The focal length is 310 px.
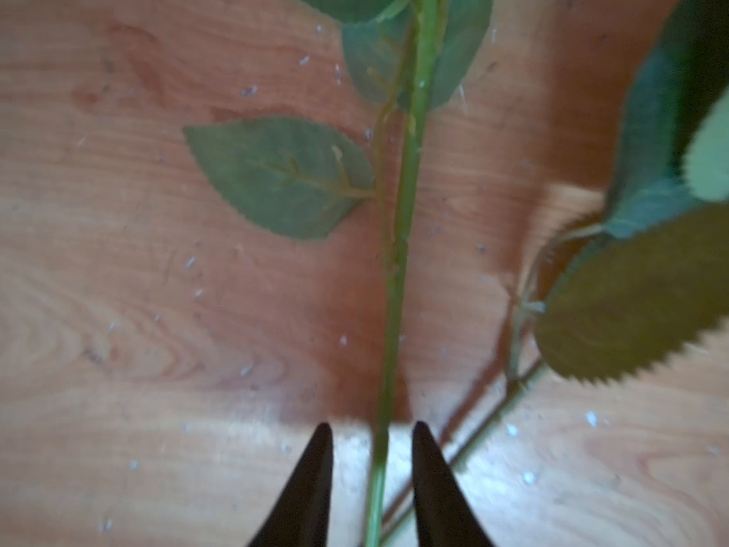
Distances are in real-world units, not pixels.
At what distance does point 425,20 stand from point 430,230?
0.178 ft

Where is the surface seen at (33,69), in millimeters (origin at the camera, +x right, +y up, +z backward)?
(-97, 56, -90)

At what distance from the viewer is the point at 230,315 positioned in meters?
0.100

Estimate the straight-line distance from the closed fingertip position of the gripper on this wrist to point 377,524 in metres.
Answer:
0.037

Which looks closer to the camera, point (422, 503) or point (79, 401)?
point (422, 503)

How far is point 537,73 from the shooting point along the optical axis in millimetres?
88

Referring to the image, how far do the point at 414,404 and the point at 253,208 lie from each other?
0.079 metres

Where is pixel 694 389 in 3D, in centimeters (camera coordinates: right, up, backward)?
(11.0, -3.6, -10.2)

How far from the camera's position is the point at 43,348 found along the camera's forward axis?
0.102 meters

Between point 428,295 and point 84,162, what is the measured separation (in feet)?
0.369

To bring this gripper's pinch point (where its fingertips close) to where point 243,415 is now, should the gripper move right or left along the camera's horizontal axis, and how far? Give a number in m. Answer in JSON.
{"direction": "left", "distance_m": 0.041}

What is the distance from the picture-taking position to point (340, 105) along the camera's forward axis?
90mm

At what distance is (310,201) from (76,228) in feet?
0.242

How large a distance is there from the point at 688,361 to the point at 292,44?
157mm

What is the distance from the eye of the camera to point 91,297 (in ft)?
0.327

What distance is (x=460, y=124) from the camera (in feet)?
0.296

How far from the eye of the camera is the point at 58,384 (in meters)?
0.104

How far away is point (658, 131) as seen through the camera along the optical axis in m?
0.063

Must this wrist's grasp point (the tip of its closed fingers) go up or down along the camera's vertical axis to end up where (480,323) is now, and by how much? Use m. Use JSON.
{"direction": "up", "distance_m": 0.033}

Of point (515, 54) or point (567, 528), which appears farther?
point (567, 528)

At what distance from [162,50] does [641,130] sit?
0.415 feet

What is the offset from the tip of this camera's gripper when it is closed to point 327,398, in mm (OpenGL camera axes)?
(-13, 9, -8)

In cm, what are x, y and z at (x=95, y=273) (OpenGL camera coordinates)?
(-8.5, 0.0, -9.8)

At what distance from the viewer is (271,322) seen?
100mm
